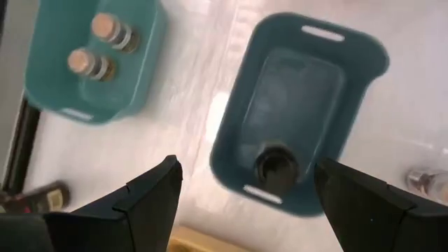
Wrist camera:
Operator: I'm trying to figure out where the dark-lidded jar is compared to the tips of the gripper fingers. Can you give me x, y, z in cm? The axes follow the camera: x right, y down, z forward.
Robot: (3.9, 1.8, 10.8)
